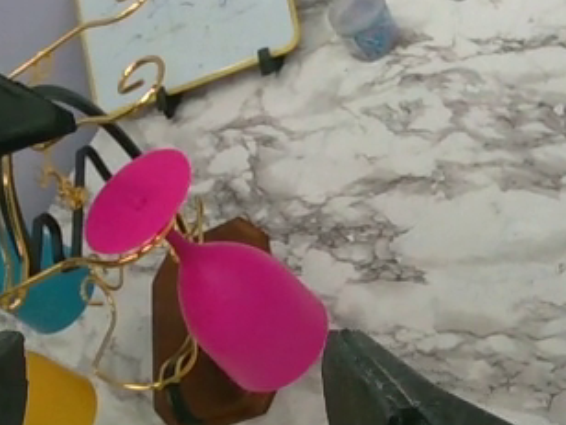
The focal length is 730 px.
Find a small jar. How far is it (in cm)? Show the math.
Position in the image: (359, 17)
Opposite edges: (338, 36), (387, 11)
Span in the image = sqrt((387 - 338)^2 + (36 - 11)^2) = 55 px
True span ≈ 5.4 cm
Distance = focal length * true span / span in the image = 730 * 5.4 / 55 = 71.7 cm
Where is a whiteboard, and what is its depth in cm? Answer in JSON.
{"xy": [219, 6], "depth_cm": 85.0}
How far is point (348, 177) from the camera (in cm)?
69.9
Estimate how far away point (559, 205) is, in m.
0.564
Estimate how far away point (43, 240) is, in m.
0.504
